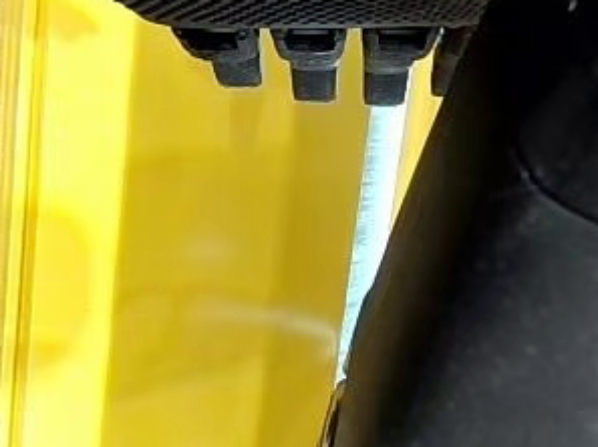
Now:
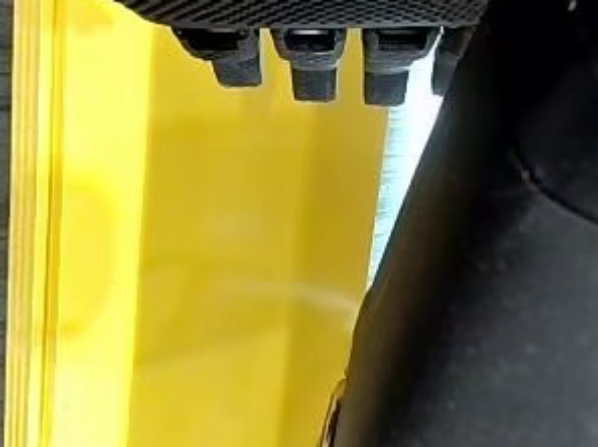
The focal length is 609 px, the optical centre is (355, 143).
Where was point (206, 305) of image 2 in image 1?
[181, 334]
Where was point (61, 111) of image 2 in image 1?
[37, 140]
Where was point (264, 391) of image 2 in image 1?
[240, 422]
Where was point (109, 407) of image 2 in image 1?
[79, 439]
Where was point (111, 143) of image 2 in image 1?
[87, 172]
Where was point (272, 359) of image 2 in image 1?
[248, 389]
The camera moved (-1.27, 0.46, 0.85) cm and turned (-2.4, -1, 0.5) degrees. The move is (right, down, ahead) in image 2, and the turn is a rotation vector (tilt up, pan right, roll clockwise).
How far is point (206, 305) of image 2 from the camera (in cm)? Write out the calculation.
In image 1: (181, 334)
Lens distortion: small
Without the rotation = (181, 334) rotated by (2.4, 1, -0.5) degrees = (196, 307)
Shift in x = 196 - 206 = -10 px
Pixels from centre = 196 - 355 = -159 px
Depth = (focal length * move right - pixels from centre * move ahead) / shift = (609 * (-1.27) - (-159) * 0.85) / (-10) = (-773.43 - (-135.15)) / (-10) = -638.28 / (-10) = 63.8 cm
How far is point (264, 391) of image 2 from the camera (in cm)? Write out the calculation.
In image 1: (240, 422)
Lens distortion: small
Without the rotation = (240, 422) rotated by (2.4, 1, -0.5) degrees = (255, 392)
Shift in x = 255 - 264 = -9 px, too small to triangulate
Depth: about 75.0 cm
